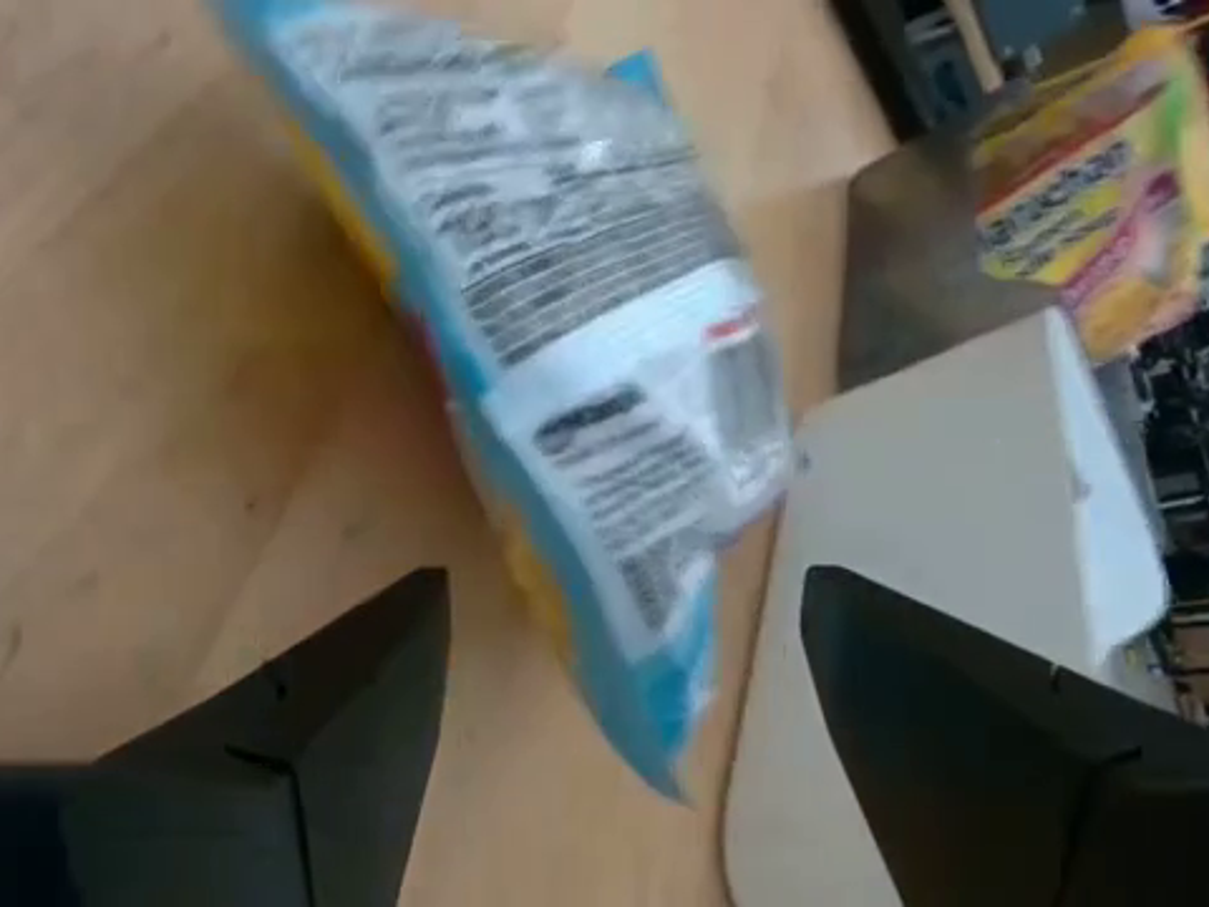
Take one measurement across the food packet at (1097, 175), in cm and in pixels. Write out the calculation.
Physical size ≈ 12.9 cm
Edge pixels: (1045, 91), (1184, 317)
Size in the image = √((1184 - 1045)² + (317 - 91)²) = 265 px
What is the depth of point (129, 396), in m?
0.11
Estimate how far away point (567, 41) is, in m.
0.22
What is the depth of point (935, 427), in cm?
23.5
